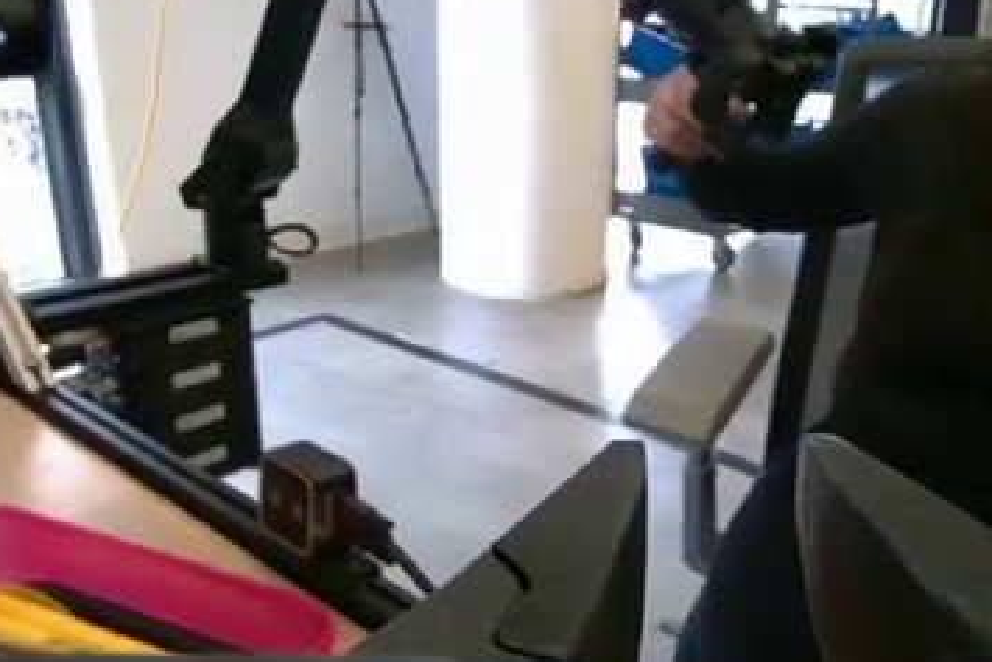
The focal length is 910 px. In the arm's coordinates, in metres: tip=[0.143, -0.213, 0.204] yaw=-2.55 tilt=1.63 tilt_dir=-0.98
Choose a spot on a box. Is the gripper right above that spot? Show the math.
Box: at (141, 576)
Where the gripper would land: below the picture
Error right in the picture ≈ -0.218 m
Error up in the picture ≈ 0.262 m
Picture right, in the arm's axes = (cos(yaw), sin(yaw)) = (cos(-2.55), sin(-2.55)) = (-0.830, -0.558)
Picture up, in the arm's axes = (-sin(yaw), cos(yaw)) = (0.558, -0.830)
Move = error right × picture right + error up × picture up = -0.218 × (-0.830, -0.558) + 0.262 × (0.558, -0.830) = (0.327, -0.096) m
New position = tip + move = (0.143, -0.213) + (0.327, -0.096) = (0.470, -0.309) m
Distance to move = √(0.327² + (-0.096)²) = 0.341 m
Lined up (within 0.02 m)? 0.341 ≥ 0.02, so no
